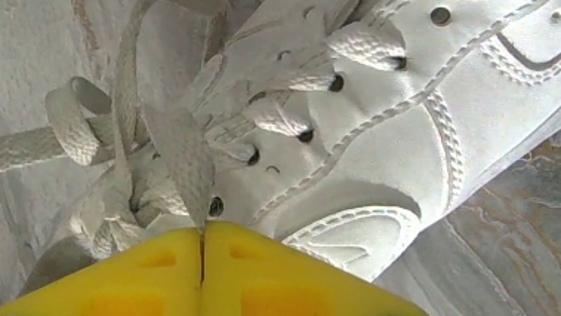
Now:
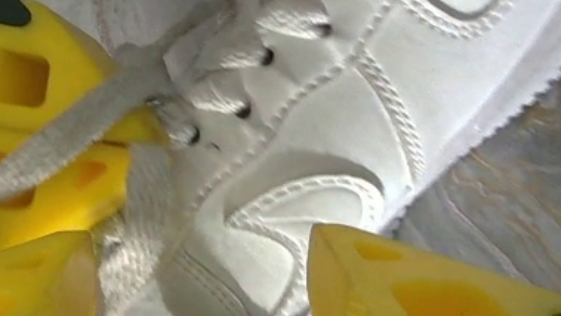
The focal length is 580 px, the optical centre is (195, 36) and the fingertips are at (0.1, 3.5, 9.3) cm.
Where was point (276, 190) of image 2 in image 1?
[329, 217]
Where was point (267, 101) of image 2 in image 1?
[331, 128]
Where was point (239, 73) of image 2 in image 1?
[305, 96]
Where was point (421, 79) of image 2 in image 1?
[480, 120]
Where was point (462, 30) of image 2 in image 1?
[528, 78]
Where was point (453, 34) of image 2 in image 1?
[519, 81]
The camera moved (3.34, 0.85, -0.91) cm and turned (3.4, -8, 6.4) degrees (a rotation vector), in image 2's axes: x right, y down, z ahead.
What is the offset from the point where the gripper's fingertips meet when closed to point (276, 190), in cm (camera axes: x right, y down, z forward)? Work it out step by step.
Match in image 1: (329, 217)
Lens distortion: small
Without the rotation = (329, 217) rotated by (-3.4, 8, -6.4) degrees = (445, 243)
Parallax in x = 445 - 276 = 169 px
Pixels from centre = 445 - 195 = 250 px
Depth = (focal length * move right - pixels from centre * move ahead) / parallax = (580 * 3.34 - 250 * (-0.91)) / 169 = (1937.2 - (-227.5)) / 169 = 2164.7 / 169 = 12.8 cm
Right of the camera = (x - centre x) * depth / focal length = (276 - 195) * 12.8 / 580 = 1.8 cm
Down from the camera = (y - centre y) * depth / focal length = (190 - 36) * 12.8 / 580 = 3.4 cm
From the fingertips = (right, down, depth) - fingertips = (1.8, 3.4, 12.8) - (0.1, 3.5, 9.3) = (1.7, -0.1, 3.5) cm
Would the fingertips close on that exact spot? no
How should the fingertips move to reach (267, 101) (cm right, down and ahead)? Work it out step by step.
Match in image 1: (331, 128)
Lens distortion: small
Without the rotation = (331, 128) rotated by (-3.4, 8, -6.4) degrees = (434, 147)
Parallax in x = 434 - 267 = 167 px
Pixels from centre = 434 - 195 = 239 px
Depth = (focal length * move right - pixels from centre * move ahead) / parallax = (580 * 3.34 - 239 * (-0.91)) / 167 = (1937.2 - (-217.49)) / 167 = 2154.69 / 167 = 12.9 cm
Right of the camera = (x - centre x) * depth / focal length = (267 - 195) * 12.9 / 580 = 1.6 cm
Down from the camera = (y - centre y) * depth / focal length = (101 - 36) * 12.9 / 580 = 1.4 cm
From the fingertips = (right, down, depth) - fingertips = (1.6, 1.4, 12.9) - (0.1, 3.5, 9.3) = (1.5, -2.1, 3.6) cm
Would the fingertips close on that exact spot? no
